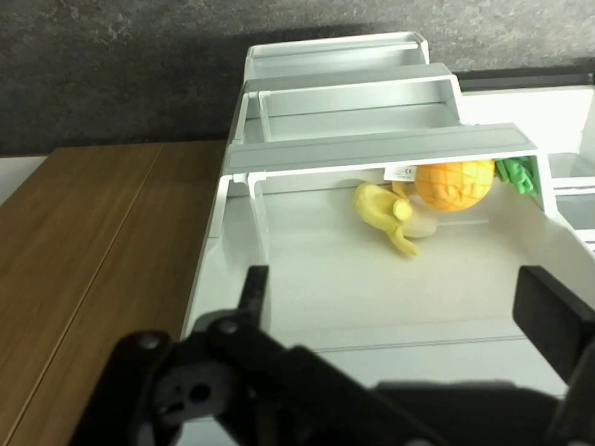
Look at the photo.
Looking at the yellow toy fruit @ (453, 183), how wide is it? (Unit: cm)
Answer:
approximately 9.1 centimeters
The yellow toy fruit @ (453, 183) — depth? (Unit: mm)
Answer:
approximately 567 millimeters
